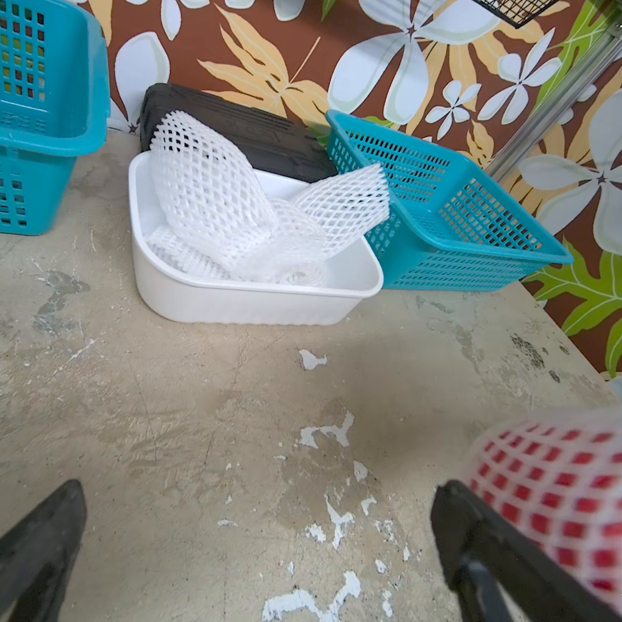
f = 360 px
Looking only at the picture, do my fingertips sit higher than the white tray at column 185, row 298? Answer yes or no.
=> No.
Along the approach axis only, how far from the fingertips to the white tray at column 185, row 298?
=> It's 18.0 centimeters.
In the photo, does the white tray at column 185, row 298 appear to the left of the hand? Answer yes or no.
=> yes
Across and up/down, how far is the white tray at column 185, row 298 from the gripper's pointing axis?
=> Go 5.8 centimeters left and 3.3 centimeters down.
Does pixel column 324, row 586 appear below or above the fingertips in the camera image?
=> In the camera image, pixel column 324, row 586 is below the fingertips.
